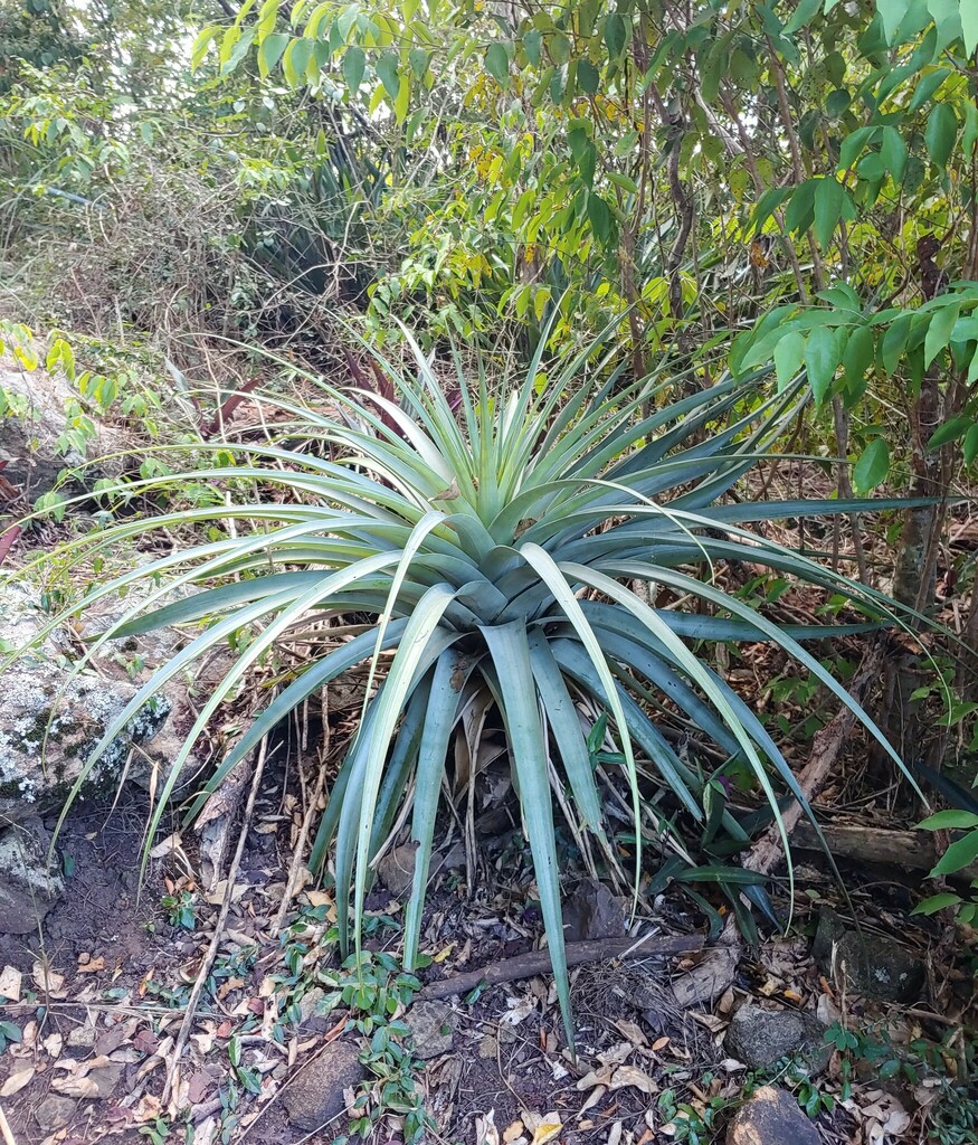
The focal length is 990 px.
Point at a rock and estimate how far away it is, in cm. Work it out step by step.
Position in the image: (866, 959)
Edge pixels: (816, 933), (920, 991)
Size in the image = sqrt((920 - 816)**2 + (991 - 933)**2) = 119 px
Actual size ~ 19.6 cm
Distance from the camera = focal length * actual size / size in the image = 990 * 19.6 / 119 = 163.1 cm
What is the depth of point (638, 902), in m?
1.695
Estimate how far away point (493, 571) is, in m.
1.681
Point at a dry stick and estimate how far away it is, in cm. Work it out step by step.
Position in the image: (219, 928)
Edge pixels: (164, 1104), (267, 736)
Size in the image = sqrt((267 - 164)**2 + (1104 - 736)**2) = 382 px
Actual size ~ 60.8 cm
Distance from the camera = focal length * actual size / size in the image = 990 * 60.8 / 382 = 157.6 cm
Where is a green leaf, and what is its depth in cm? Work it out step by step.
Position in the image: (533, 789)
Edge pixels: (506, 624), (571, 1047)
Size in the image = sqrt((571 - 506)**2 + (1047 - 624)**2) = 428 px
Actual size ~ 62.3 cm
Distance from the camera = focal length * actual size / size in the image = 990 * 62.3 / 428 = 144.1 cm
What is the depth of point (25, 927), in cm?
164.2
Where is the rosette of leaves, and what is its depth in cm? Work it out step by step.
Position in the image: (499, 602)
Edge pixels: (81, 607), (853, 589)
Size in the image = sqrt((853 - 81)**2 + (607 - 589)**2) = 772 px
Actual size ~ 130.7 cm
Distance from the camera = focal length * actual size / size in the image = 990 * 130.7 / 772 = 167.6 cm
